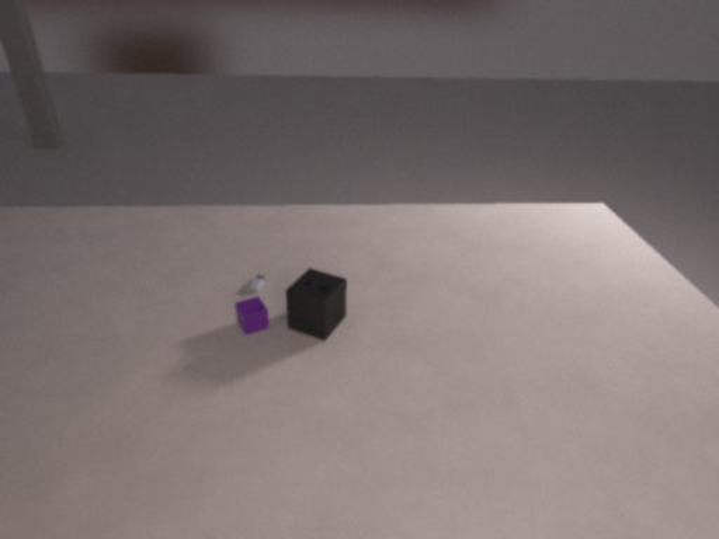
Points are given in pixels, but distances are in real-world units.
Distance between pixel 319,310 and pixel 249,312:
3.7 inches
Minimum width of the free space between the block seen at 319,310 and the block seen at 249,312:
1.0 inches
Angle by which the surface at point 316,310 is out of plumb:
0 degrees
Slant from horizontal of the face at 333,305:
89 degrees
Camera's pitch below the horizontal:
32 degrees
